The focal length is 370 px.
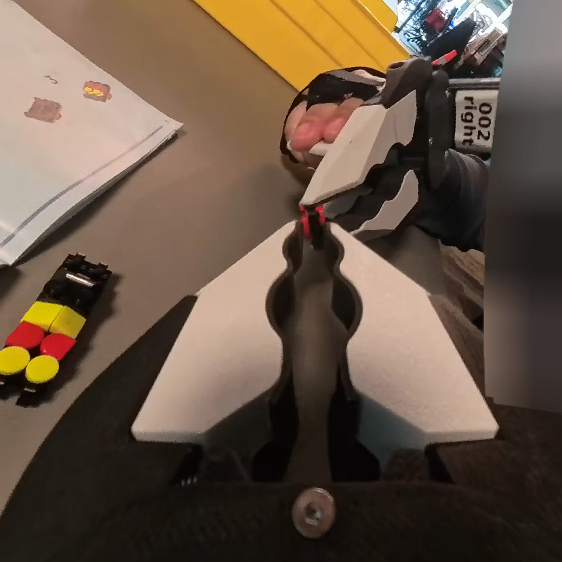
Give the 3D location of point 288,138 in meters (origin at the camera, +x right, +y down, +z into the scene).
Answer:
(0.007, -0.099, 0.246)

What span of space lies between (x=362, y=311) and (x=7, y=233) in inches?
5.03

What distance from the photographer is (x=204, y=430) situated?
6.7cm

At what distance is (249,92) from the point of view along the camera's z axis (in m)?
0.318

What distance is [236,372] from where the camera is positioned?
0.253ft

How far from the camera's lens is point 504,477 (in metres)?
0.056

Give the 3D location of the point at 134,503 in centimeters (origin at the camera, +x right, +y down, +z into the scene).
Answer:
(-2.1, 3.3, 5.9)

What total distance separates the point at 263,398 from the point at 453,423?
35mm

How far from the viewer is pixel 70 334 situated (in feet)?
0.428

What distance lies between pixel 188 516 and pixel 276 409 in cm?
2.4

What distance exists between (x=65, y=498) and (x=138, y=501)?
0.011 metres

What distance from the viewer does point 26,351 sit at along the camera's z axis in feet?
0.395

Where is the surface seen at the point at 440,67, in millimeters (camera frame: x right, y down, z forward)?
(100, -133, 210)

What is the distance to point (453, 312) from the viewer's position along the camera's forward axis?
0.087 metres

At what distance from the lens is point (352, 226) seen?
0.165m

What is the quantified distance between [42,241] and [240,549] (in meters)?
0.141

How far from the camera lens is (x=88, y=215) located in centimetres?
16.8
